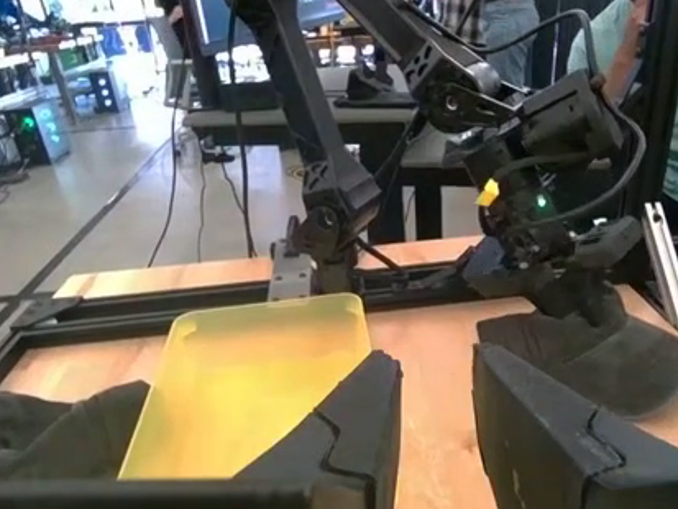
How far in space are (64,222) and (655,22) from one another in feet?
11.813

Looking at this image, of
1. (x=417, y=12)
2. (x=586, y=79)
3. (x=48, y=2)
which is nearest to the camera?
(x=586, y=79)

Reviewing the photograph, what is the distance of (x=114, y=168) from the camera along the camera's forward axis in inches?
175.27

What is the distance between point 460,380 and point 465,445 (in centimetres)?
8.4

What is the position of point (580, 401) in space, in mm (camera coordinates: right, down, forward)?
(35, 22, 75)

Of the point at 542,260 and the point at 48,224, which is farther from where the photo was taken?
the point at 48,224

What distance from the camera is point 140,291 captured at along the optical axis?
72.2 centimetres

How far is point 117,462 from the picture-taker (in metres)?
0.428

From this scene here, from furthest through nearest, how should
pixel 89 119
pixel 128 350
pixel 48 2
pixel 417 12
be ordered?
pixel 89 119 → pixel 48 2 → pixel 128 350 → pixel 417 12

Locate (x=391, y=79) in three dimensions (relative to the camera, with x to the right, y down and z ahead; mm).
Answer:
(111, -363, 1108)

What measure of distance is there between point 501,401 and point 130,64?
6.255 m

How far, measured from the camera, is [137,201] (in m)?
3.703

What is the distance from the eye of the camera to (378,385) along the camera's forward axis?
0.083m

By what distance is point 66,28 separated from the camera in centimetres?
517.9

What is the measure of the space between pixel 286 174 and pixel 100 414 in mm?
3236

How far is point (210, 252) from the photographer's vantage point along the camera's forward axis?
285.6 cm

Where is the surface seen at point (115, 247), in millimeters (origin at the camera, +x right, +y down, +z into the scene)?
(-1232, -39, 3057)

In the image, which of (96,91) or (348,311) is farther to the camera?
(96,91)

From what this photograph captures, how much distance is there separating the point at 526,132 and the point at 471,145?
5.0cm

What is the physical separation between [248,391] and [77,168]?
4591mm

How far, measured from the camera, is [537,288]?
1.496ft

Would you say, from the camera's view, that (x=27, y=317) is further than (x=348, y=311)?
Yes

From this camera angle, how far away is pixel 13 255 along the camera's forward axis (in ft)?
10.102
